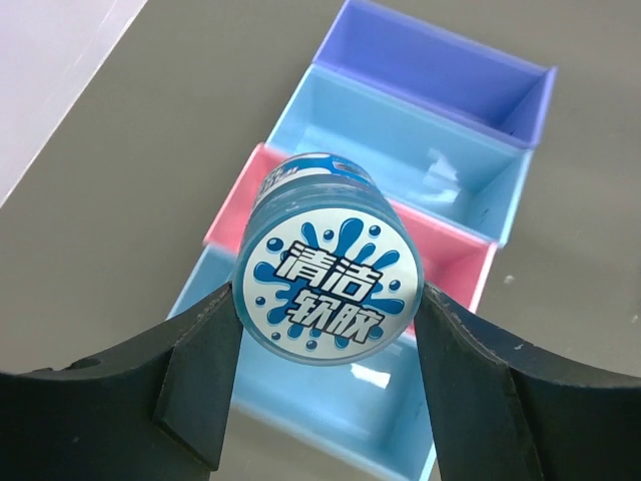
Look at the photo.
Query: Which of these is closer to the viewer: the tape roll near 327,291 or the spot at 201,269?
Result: the tape roll near 327,291
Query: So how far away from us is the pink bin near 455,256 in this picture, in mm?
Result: 280 millimeters
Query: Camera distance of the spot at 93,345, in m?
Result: 0.285 meters
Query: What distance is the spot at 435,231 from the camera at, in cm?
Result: 26.1 centimeters
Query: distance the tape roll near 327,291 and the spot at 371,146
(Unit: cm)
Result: 23.8 centimeters
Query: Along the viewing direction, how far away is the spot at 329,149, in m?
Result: 0.337 meters
